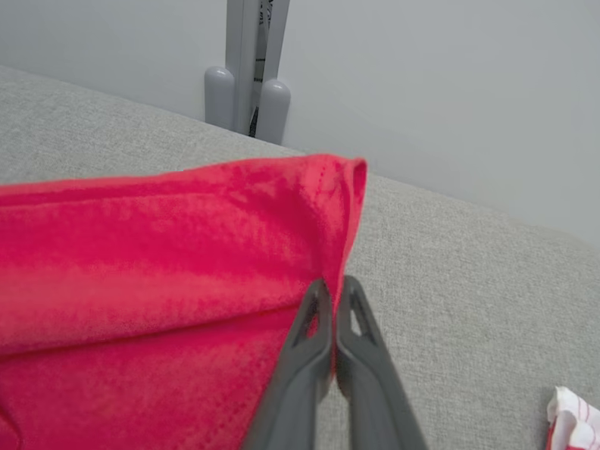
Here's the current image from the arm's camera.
the point at column 21, row 6 to the point at column 24, row 169 dist (centimetres): 41.6
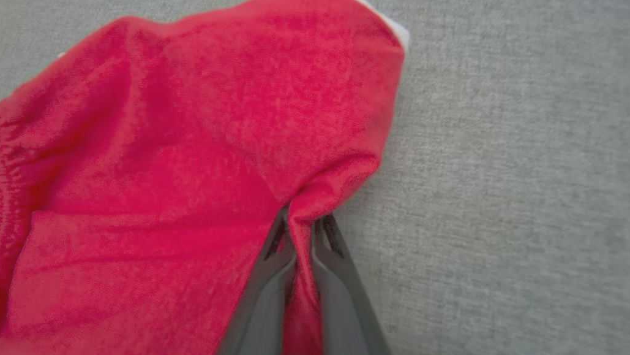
the point at column 63, row 316 to the point at column 465, row 50 dist (centimetres): 17.4
